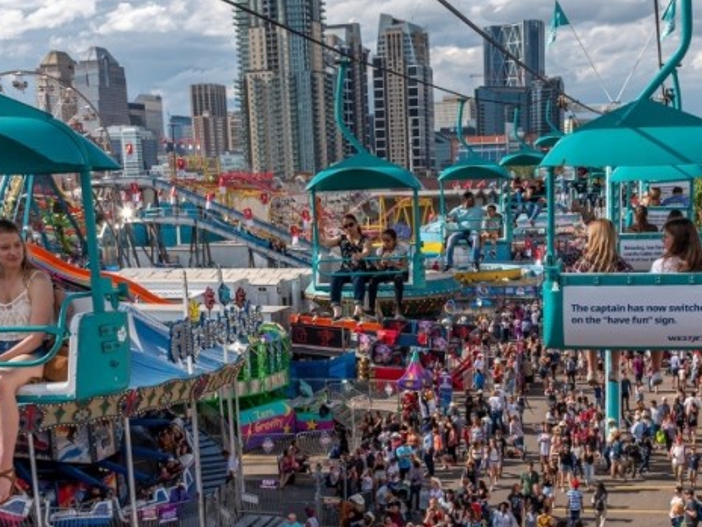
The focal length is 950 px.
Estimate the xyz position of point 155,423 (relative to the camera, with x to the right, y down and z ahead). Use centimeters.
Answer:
(-425, 348, 2075)

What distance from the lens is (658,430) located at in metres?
22.9

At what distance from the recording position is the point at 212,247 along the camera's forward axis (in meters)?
48.2

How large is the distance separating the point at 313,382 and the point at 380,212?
36231 mm

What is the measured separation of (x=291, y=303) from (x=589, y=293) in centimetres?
2101

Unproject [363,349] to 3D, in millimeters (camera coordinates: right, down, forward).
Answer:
(380, 2399, 26476)

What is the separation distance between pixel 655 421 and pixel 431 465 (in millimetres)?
5969

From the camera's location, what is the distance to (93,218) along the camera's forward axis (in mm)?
4831

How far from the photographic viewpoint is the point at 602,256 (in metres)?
11.4

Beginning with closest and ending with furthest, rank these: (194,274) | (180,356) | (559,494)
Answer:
1. (180,356)
2. (559,494)
3. (194,274)

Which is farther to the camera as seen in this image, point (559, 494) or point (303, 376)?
point (303, 376)

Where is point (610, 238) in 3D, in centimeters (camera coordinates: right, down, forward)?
(317, -30, 1143)

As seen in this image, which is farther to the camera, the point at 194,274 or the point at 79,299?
the point at 194,274

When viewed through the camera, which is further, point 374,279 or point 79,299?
point 374,279

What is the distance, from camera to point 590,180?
29.9 meters

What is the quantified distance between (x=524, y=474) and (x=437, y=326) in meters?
9.73

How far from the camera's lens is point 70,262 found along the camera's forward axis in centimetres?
2533

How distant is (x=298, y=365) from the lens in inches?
980

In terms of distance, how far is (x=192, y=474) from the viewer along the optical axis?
17.2 metres

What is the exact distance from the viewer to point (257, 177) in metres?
79.0

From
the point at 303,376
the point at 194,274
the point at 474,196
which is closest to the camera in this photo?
the point at 303,376

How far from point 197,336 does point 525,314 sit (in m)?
22.8

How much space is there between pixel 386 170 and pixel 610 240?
24.4 feet
